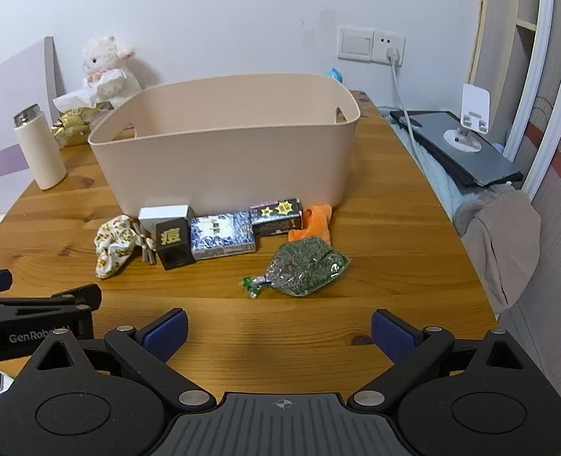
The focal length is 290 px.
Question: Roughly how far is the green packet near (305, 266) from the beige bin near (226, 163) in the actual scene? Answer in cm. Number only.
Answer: 12.0

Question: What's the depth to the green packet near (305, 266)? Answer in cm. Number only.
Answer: 25.1

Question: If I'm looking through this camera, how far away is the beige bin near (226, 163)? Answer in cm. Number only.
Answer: 27.1

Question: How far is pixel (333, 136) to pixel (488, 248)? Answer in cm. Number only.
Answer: 38.6

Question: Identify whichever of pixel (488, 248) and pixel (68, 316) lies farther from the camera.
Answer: pixel (488, 248)

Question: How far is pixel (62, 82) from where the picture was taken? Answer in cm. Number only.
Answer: 62.2

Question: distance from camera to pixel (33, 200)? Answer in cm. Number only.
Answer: 39.7

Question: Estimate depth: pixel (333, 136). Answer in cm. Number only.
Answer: 25.9

